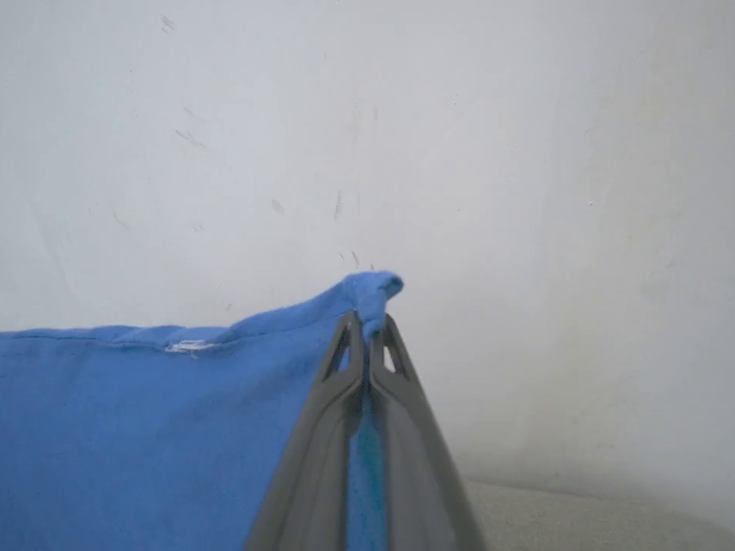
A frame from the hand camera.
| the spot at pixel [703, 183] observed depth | 11.4 in |
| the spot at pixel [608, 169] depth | 11.9 in |
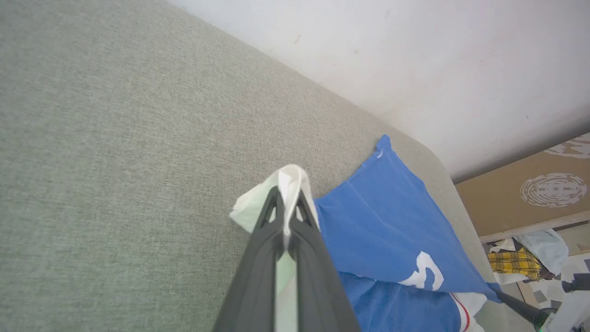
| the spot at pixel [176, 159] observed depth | 6.6 in |
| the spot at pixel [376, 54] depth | 19.9 in |
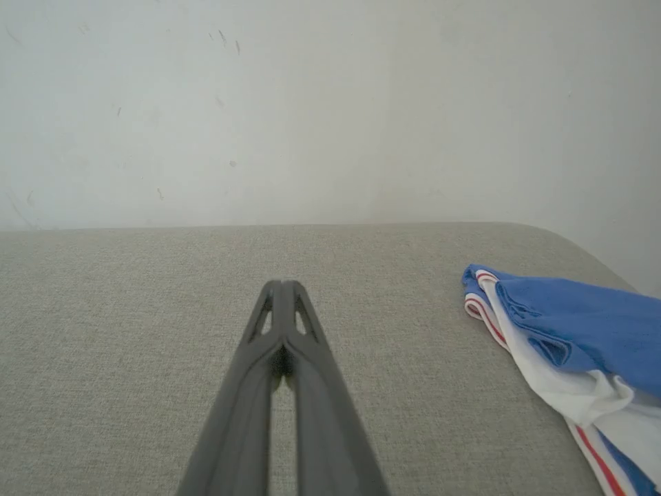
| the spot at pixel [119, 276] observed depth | 11.8 in |
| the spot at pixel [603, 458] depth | 7.6 in |
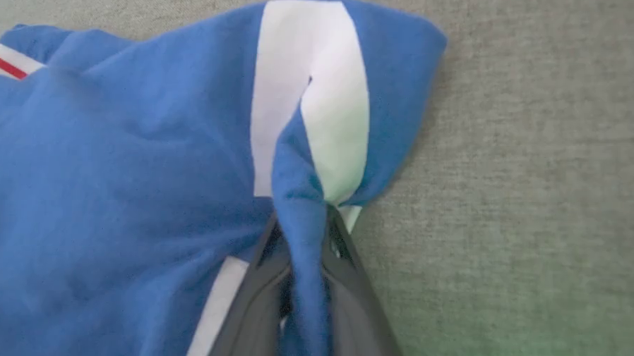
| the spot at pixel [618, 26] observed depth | 3.5 in |
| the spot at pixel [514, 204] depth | 3.5 in |
